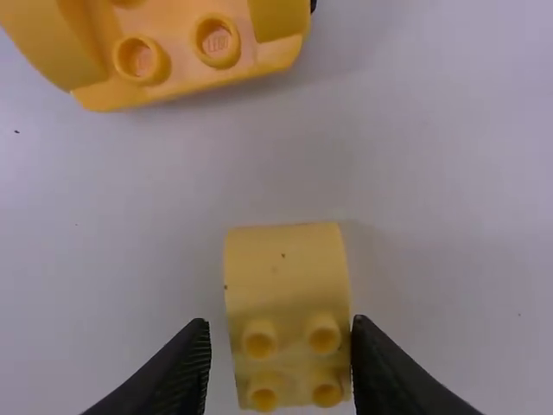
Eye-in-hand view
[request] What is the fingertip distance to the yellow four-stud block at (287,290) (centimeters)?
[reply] Around 1.9 cm.
